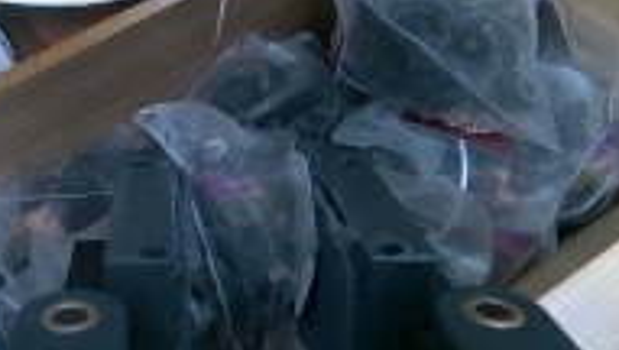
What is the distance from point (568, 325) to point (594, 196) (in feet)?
0.154

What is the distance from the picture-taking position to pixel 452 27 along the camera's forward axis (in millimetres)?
121

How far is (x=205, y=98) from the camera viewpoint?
0.134 metres

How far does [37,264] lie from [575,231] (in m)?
0.100

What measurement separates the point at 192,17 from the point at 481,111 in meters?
0.052

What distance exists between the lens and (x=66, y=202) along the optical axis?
114mm

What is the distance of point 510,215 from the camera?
130 mm

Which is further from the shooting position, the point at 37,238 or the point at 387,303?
the point at 37,238

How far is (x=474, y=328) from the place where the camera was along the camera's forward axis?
69 mm

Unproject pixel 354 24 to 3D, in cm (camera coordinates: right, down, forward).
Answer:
(0.7, -2.5, 11.8)

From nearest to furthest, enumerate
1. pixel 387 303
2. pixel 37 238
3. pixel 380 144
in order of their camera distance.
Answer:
pixel 387 303 → pixel 37 238 → pixel 380 144

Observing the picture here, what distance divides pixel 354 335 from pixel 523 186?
0.065 m

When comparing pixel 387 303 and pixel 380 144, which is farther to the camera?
pixel 380 144

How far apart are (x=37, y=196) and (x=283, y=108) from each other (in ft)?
0.157

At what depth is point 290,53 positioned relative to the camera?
131 millimetres

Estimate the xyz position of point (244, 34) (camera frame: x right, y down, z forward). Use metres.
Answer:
(-0.012, -0.026, 0.130)

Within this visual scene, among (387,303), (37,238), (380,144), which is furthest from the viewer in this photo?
(380,144)

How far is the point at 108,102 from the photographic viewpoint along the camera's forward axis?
0.386ft

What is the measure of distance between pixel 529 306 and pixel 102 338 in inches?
1.62

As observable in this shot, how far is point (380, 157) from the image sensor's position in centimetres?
12.6

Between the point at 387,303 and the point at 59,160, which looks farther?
the point at 59,160

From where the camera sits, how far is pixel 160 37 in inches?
4.49

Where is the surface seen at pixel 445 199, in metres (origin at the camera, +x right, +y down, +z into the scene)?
(0.021, 0.004, 0.122)
